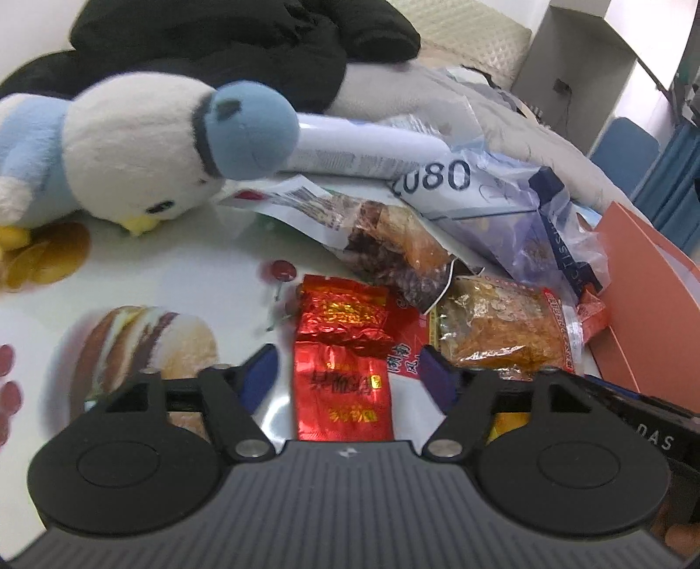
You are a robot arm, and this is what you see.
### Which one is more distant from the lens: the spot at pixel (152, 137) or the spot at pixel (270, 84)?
Of the spot at pixel (152, 137) and the spot at pixel (270, 84), the one with the larger depth is the spot at pixel (270, 84).

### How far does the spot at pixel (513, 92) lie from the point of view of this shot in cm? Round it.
The spot at pixel (513, 92) has a depth from the camera of 153 cm.

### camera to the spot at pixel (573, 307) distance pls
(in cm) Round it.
The spot at pixel (573, 307) lies at roughly 24 cm from the camera.

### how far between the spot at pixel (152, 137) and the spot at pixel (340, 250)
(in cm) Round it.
From the spot at pixel (152, 137) to the spot at pixel (340, 250) it is 13 cm.

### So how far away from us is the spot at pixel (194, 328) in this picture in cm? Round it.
The distance from the camera to the spot at pixel (194, 328) is 17 cm.

